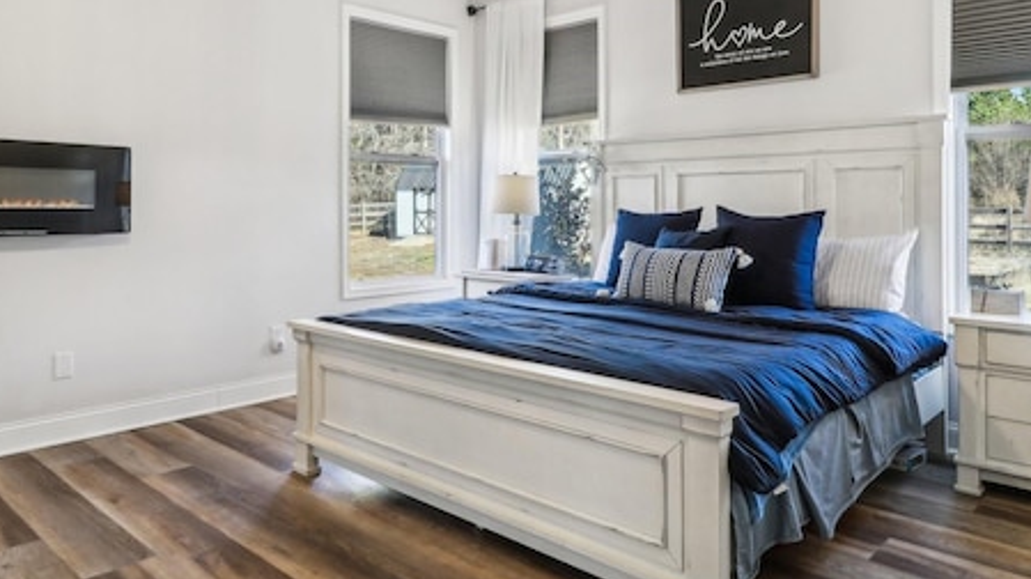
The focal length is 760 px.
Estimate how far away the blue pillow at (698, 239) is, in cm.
348.2
